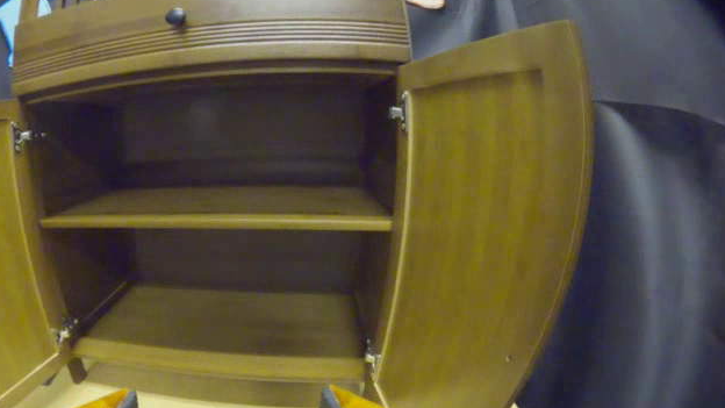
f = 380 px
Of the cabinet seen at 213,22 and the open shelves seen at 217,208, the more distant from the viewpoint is the open shelves.
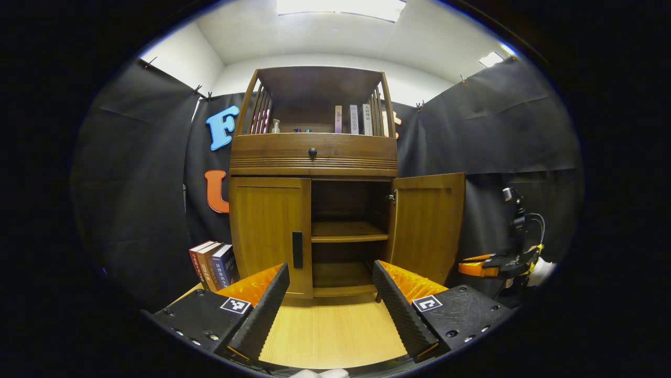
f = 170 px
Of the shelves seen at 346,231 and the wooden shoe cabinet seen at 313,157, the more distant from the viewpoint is the shelves.
